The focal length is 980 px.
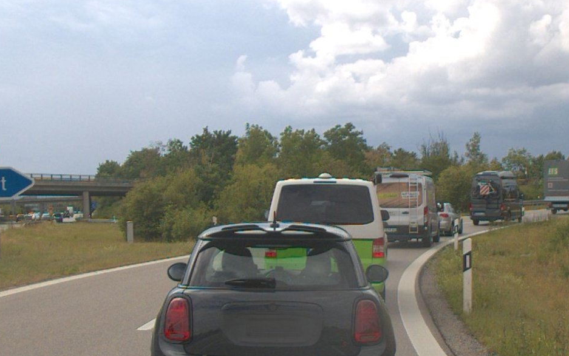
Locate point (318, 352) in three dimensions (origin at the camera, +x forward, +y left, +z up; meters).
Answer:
(6.35, -0.22, -1.08)

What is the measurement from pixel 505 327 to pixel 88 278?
1066 cm

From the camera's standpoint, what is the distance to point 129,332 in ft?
39.9

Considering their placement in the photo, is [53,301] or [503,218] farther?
[503,218]

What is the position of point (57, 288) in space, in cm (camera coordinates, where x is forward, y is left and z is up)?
(1826, 424, -196)

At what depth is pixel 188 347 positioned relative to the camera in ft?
21.1

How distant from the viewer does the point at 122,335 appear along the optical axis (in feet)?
38.9

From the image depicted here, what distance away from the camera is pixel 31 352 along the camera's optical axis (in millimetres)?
10547

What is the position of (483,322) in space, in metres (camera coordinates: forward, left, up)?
(12.79, -2.60, -1.80)

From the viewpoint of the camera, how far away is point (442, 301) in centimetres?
1683

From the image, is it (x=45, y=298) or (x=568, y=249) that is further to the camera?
(x=568, y=249)

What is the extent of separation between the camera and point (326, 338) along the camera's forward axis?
6.32 metres

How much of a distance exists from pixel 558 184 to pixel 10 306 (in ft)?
195

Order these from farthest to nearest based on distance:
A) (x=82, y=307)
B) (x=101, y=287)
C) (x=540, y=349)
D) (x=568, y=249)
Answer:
1. (x=568, y=249)
2. (x=101, y=287)
3. (x=82, y=307)
4. (x=540, y=349)

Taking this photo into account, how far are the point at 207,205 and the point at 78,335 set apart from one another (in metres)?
53.5

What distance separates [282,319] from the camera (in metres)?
6.39

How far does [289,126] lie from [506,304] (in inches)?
2368

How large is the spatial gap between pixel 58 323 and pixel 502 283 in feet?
32.6

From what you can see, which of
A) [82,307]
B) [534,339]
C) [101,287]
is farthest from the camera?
[101,287]

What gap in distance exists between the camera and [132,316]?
1393cm

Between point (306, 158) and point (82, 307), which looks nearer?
point (82, 307)

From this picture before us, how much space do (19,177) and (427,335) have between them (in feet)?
68.6

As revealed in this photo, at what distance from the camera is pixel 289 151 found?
7531cm
